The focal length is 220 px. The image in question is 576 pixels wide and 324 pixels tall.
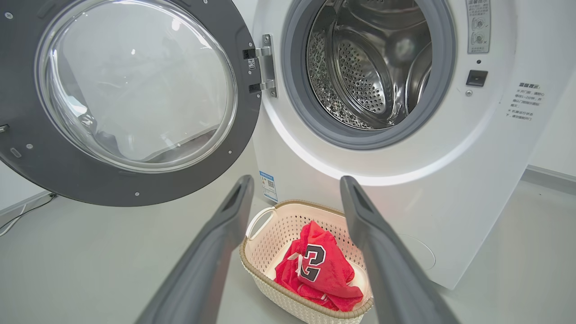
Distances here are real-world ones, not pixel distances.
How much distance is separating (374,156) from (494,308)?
434 millimetres

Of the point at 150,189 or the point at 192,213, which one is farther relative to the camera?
the point at 192,213

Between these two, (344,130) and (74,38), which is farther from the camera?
(344,130)

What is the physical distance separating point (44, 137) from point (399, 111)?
0.832m

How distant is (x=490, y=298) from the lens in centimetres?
46.9

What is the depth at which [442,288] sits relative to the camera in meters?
0.493

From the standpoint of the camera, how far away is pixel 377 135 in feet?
1.359

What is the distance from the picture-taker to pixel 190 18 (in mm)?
326

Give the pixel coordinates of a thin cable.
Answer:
(22, 213)

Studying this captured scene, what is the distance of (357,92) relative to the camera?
2.563ft

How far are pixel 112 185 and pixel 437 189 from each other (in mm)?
562

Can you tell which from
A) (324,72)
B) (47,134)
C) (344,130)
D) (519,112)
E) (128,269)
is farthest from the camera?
(324,72)

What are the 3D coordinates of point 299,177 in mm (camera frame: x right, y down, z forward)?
(36, 0, 584)

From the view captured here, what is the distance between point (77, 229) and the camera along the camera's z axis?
2.417 feet

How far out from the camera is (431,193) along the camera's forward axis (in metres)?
0.387

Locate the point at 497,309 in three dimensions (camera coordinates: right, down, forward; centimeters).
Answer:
(46.1, 29.1, 44.8)

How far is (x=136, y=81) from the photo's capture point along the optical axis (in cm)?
31.4

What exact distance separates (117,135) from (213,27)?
0.247m
